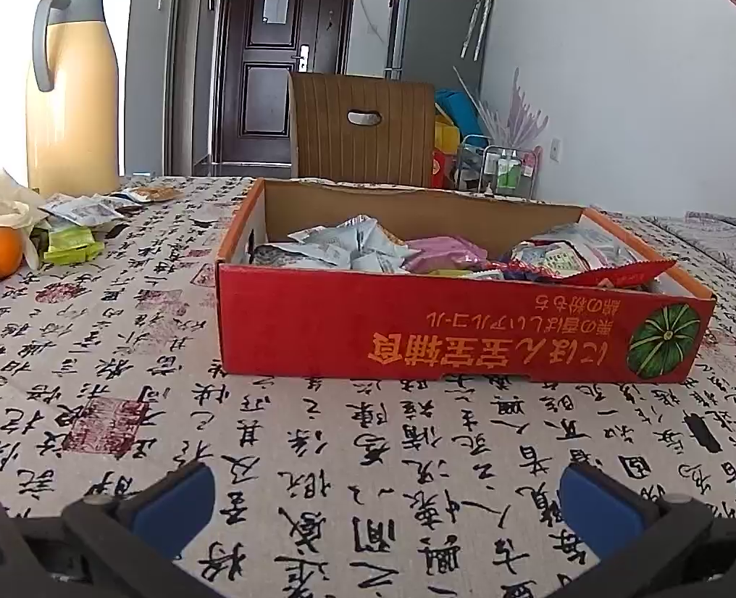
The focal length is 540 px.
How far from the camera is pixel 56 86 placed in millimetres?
578

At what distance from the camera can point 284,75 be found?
4.551m

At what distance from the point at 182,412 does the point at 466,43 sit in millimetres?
3198

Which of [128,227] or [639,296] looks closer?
[639,296]

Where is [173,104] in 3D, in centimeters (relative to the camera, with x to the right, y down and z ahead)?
(-141.9, -142.8, 360.3)

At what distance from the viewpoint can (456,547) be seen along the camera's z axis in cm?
20.5

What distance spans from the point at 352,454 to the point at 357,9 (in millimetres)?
4908

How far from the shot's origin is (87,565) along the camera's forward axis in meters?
0.074

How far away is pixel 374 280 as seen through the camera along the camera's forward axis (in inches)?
11.38

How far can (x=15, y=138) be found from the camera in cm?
246.0

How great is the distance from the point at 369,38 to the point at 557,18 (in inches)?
112.20

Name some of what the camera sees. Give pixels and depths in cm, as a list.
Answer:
- tall yellow thermos (72,91): 59.2 cm
- red cardboard box (452,330): 30.8 cm
- wooden chair (365,131): 133.2 cm

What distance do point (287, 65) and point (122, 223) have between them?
4465 millimetres

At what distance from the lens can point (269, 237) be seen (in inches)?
19.94

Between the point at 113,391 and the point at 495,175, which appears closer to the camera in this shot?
the point at 113,391

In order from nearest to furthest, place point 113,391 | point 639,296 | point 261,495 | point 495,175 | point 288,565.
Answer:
point 288,565
point 261,495
point 113,391
point 639,296
point 495,175

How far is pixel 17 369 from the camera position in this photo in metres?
0.288

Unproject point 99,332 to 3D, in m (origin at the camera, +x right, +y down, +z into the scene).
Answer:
(-0.187, 0.021, 0.343)
